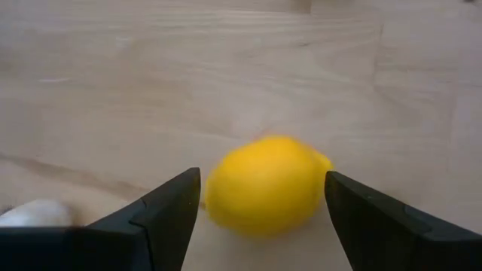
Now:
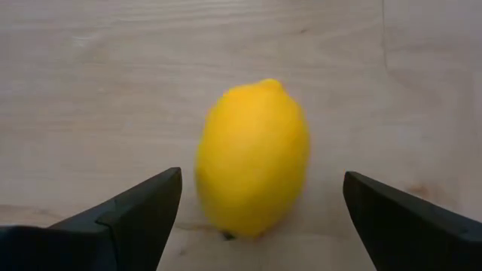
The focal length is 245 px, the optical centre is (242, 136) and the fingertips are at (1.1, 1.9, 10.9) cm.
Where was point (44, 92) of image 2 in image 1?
[90, 82]
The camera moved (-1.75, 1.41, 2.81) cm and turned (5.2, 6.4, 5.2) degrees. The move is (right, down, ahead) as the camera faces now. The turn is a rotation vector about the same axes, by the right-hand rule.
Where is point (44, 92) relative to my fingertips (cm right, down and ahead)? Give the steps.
In image 1: (90, 82)
Lens distortion: small
Corrected for the turn = (90, 82) rotated by (-5.2, -6.4, -5.2) degrees = (48, 118)
Parallax in y = 118 - 92 = 26 px
Pixels from centre = 118 - 136 = -18 px
Depth = (focal length · move down - pixels from centre · move ahead) / parallax = (245 · 1.41 - (-18) · 2.81) / 26 = (345.45 - (-50.58)) / 26 = 396.03 / 26 = 15.2 cm
Right of the camera ≈ -12.5 cm
Down from the camera ≈ -2.8 cm
From the fingertips = (right, down, depth) - fingertips = (-12.5, -2.8, 15.2) - (1.1, 1.9, 10.9) = (-13.6, -4.7, 4.3) cm
Would the fingertips close on that exact spot? no
